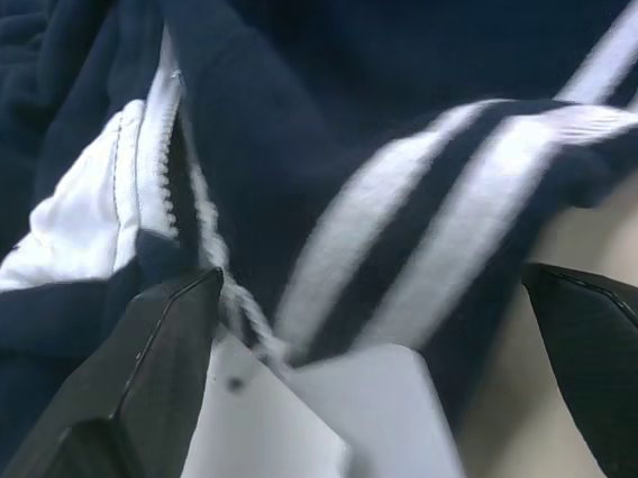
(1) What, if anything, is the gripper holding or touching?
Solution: The gripper appears to be close to the fabric, but it is not clear whether it is touching or holding anything.
(2) How far away does the point at <301, 217> sit from the point where this was shot?
Solution: Estimated at 103 mm.
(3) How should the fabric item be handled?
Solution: Gently, without snagging the zipper.
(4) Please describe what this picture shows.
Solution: The picture is a blurry close-up of dark navy fabric with white stripes, a white section and a zipper, with white flat pieces and dark gripper parts in the foreground.
